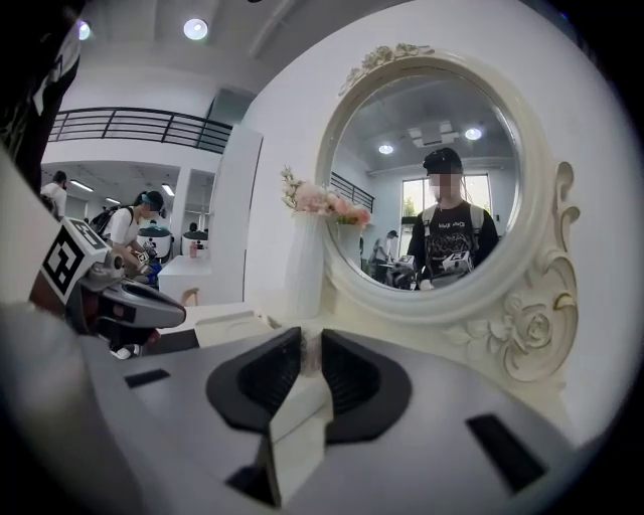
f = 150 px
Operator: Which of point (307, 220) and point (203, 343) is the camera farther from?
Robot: point (307, 220)
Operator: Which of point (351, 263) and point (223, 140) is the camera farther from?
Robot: point (223, 140)
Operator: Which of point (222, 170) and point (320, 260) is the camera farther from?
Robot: point (222, 170)
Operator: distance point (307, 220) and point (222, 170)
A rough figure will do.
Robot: around 38 in
